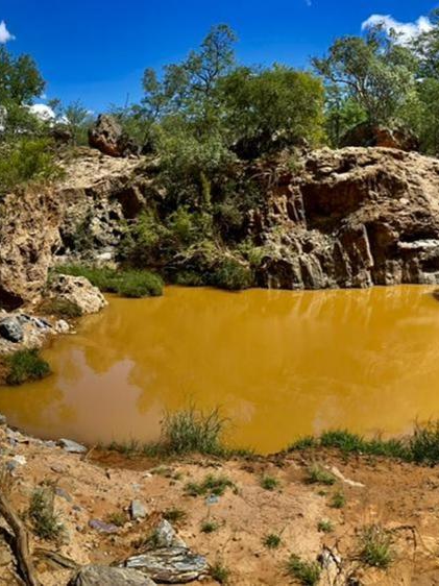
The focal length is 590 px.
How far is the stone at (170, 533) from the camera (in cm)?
447.7
